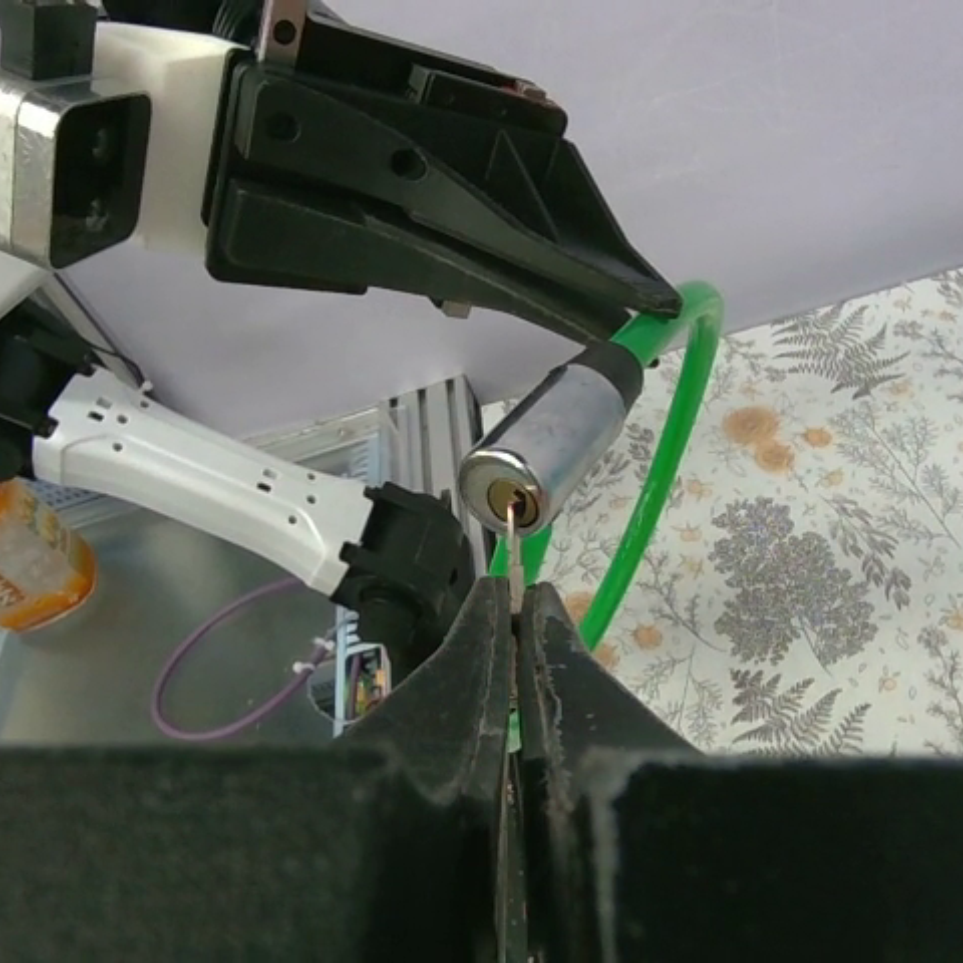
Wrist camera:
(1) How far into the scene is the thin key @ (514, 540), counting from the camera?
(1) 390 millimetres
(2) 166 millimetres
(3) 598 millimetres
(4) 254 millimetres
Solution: 2
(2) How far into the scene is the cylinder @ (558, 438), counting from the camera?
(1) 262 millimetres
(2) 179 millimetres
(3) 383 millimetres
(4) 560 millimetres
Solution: 2
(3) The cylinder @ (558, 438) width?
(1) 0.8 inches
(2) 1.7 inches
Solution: 1
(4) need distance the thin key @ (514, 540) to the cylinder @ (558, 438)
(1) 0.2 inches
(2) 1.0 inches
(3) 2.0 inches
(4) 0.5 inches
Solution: 2
